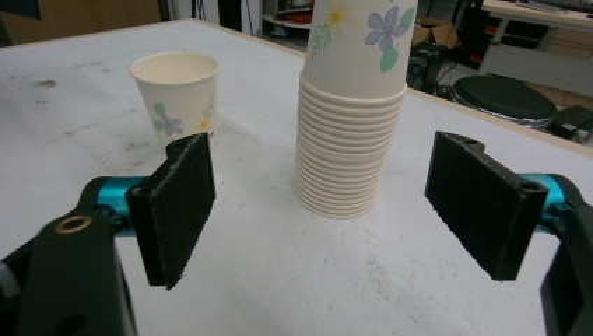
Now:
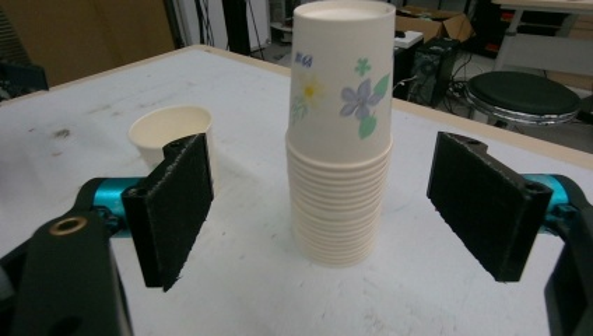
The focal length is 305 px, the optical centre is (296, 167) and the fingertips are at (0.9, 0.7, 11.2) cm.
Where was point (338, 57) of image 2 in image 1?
out of view
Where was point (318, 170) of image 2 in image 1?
[333, 105]
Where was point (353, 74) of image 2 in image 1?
[382, 0]
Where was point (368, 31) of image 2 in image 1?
out of view
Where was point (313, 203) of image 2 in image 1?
[323, 144]
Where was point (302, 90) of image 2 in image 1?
[328, 16]
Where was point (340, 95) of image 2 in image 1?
[367, 21]
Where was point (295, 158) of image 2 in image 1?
[310, 94]
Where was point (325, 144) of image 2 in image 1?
[345, 76]
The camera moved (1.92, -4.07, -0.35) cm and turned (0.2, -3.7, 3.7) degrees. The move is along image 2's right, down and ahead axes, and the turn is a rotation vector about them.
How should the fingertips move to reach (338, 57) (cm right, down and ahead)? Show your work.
In image 1: out of view, so can't triangulate
Depth ≈ 14.9 cm
Right of the camera = (x - centre x) * depth / focal length = (338 - 296) * 14.9 / 305 = 2.1 cm
Down from the camera = (y - centre y) * depth / focal length = (57 - 167) * 14.9 / 305 = -5.4 cm
Offset = (right, down, depth) - fingertips = (2.1, -5.4, 14.9) - (0.9, 0.7, 11.2) = (1.2, -6.1, 3.7) cm
Between the fingers? no
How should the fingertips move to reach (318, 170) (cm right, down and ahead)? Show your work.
In image 1: (333, 105)
Lens distortion: small
Without the rotation = (333, 105) rotated by (-0.2, 3.7, -3.7) degrees = (349, 103)
Parallax in y = 103 - 170 = -67 px
Pixels from centre = 103 - 167 = -64 px
Depth = (focal length * move down - pixels from centre * move ahead) / parallax = (305 * (-4.07) - (-64) * (-0.35)) / (-67) = (-1241.35 - 22.4) / (-67) = -1263.75 / (-67) = 18.9 cm
Right of the camera = (x - centre x) * depth / focal length = (318 - 296) * 18.9 / 305 = 1.4 cm
Down from the camera = (y - centre y) * depth / focal length = (170 - 167) * 18.9 / 305 = 0.2 cm
Offset = (right, down, depth) - fingertips = (1.4, 0.2, 18.9) - (0.9, 0.7, 11.2) = (0.5, -0.5, 7.7) cm
Between the fingers? no
